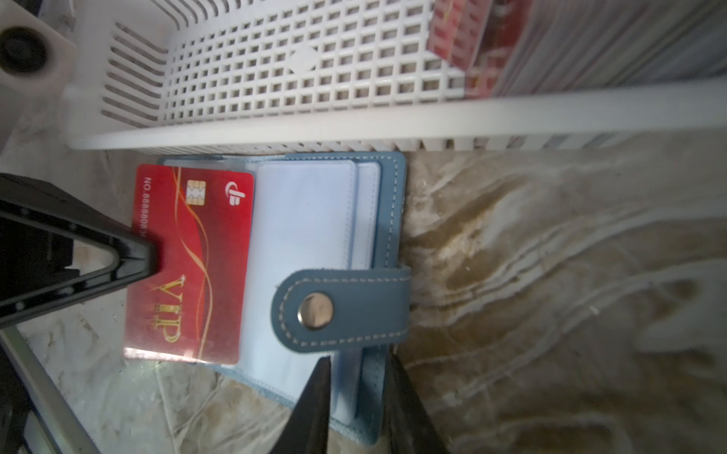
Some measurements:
[INFO] Gripper-view vertical move to the basket at <276, 78>: Up
[INFO] left or right from the gripper to the red card at <189, 263>: Left
[INFO] the sleeve at <306, 236> offset above or below gripper aim (wrist camera): 3.5 centimetres up
[INFO] the basket at <276, 78> left-right relation to gripper: Left
[INFO] pre-approach end effector alignment for the open card holder at <387, 220>: 1.3 centimetres to the right, 4.6 centimetres up
[INFO] the red card at <189, 263> vertical misalignment, end effector frame: 1.7 centimetres up
[INFO] the sleeve at <306, 236> ahead of fingertips along the gripper's pointing direction: 3.3 centimetres
